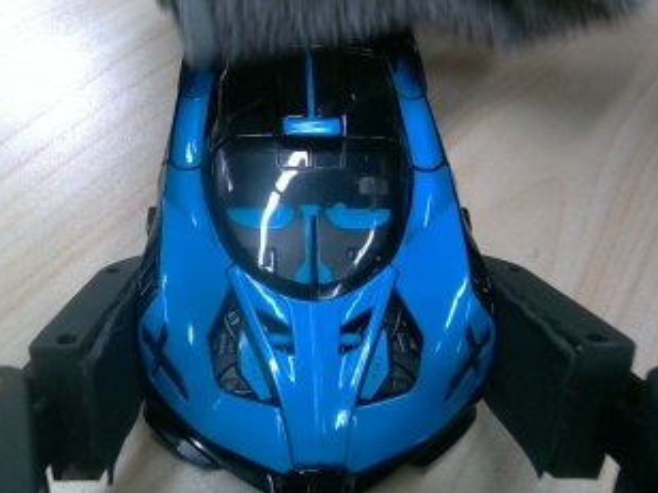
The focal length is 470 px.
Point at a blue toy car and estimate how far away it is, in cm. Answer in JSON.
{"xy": [317, 325], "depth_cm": 7.7}
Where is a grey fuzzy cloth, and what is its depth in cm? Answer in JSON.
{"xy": [236, 30], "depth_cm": 9.3}
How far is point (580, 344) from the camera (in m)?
0.062
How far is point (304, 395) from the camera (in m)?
0.073
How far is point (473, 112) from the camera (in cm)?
14.6
